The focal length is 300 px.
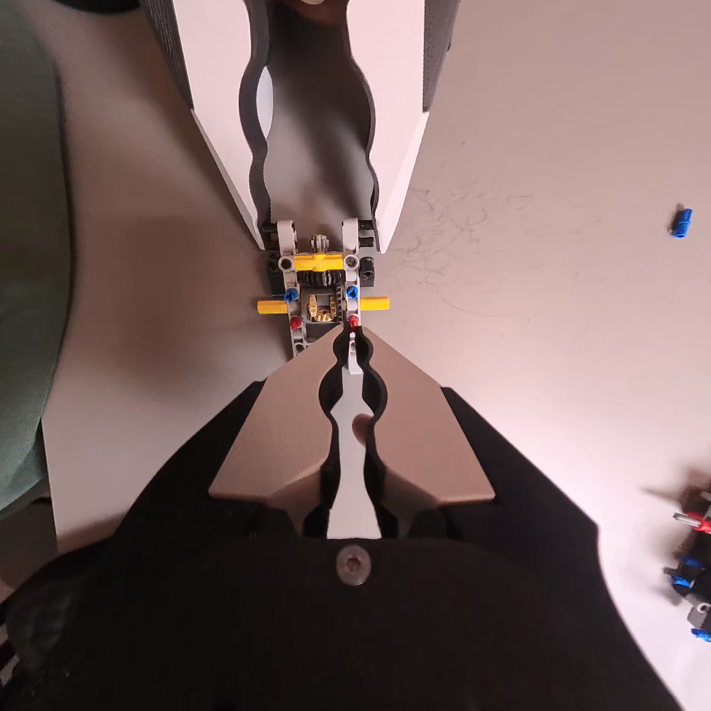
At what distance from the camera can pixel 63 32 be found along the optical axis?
0.516ft

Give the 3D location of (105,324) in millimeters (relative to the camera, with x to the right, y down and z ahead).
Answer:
(-152, -19, 182)

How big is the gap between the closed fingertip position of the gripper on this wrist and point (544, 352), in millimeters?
125

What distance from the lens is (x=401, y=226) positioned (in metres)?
0.175

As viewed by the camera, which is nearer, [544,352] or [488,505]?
[488,505]

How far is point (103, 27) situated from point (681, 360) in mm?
383

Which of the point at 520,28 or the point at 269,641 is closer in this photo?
the point at 269,641

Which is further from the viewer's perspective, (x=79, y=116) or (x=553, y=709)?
(x=79, y=116)

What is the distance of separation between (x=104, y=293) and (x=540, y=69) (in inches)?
10.95

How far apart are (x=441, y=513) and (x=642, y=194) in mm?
225

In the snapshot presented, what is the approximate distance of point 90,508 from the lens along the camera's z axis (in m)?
0.200

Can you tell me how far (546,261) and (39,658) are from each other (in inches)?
16.09

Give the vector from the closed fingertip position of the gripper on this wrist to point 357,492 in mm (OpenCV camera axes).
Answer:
(1, 107, 49)

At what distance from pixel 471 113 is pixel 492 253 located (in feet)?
0.250

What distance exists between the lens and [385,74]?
10.5 cm

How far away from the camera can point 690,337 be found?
186mm

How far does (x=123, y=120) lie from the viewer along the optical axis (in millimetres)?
164

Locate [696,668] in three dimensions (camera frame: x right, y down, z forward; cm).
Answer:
(25.8, 23.8, 22.6)

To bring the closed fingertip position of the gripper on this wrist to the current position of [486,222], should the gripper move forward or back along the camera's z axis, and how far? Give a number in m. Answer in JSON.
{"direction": "forward", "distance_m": 0.022}

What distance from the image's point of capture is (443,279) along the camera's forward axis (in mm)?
180

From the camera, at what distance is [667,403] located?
0.193 meters

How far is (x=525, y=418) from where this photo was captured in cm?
19.4

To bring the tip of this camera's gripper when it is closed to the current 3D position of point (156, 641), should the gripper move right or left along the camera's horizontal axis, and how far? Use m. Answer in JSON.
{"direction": "left", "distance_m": 0.028}

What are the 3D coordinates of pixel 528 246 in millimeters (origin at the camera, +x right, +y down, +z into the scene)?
(103, -65, 177)

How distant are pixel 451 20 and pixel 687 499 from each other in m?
0.305

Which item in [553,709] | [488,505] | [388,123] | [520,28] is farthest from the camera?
[520,28]

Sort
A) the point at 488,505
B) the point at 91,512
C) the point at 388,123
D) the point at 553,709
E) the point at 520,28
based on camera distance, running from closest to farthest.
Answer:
the point at 553,709 < the point at 488,505 < the point at 388,123 < the point at 520,28 < the point at 91,512
